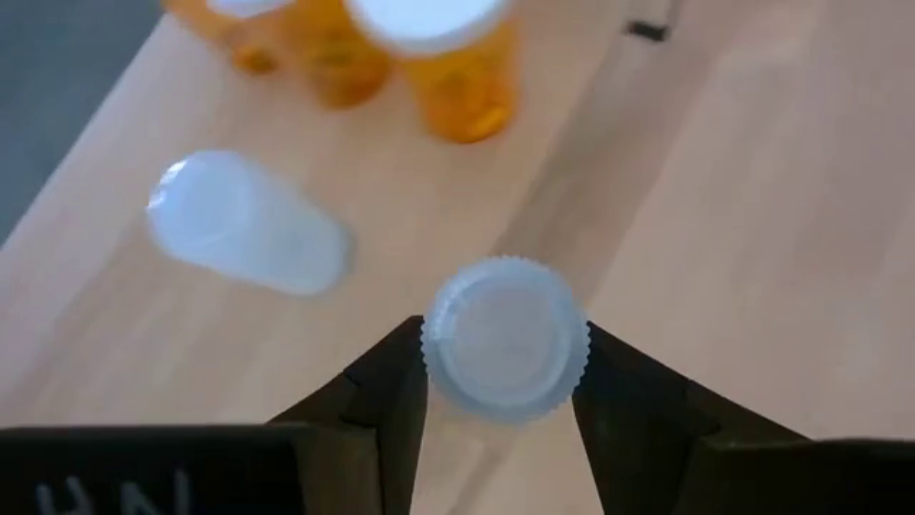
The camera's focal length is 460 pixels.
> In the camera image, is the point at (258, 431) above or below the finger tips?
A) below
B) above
A
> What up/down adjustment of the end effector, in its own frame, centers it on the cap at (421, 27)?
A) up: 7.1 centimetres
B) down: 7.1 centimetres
A
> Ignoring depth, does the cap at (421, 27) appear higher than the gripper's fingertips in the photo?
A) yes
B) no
A
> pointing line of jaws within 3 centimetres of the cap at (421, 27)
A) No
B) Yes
A
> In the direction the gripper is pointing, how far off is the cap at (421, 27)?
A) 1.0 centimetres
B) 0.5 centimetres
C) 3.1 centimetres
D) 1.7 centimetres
C
